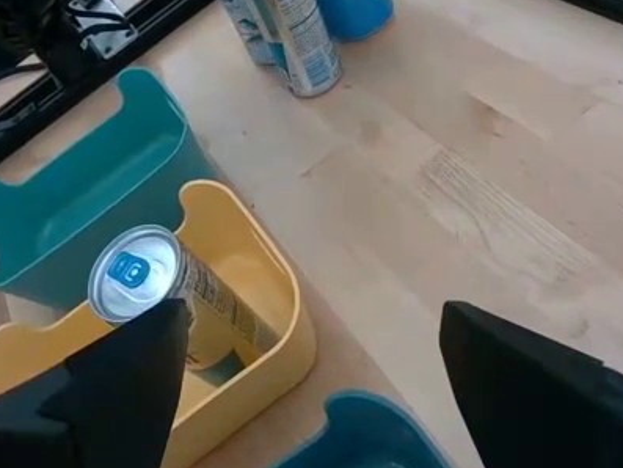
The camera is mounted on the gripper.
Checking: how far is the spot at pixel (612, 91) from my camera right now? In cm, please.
37 cm
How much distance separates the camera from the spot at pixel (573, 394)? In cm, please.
7 cm
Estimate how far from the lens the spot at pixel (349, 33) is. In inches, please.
18 in
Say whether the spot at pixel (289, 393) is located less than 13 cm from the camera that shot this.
Nope
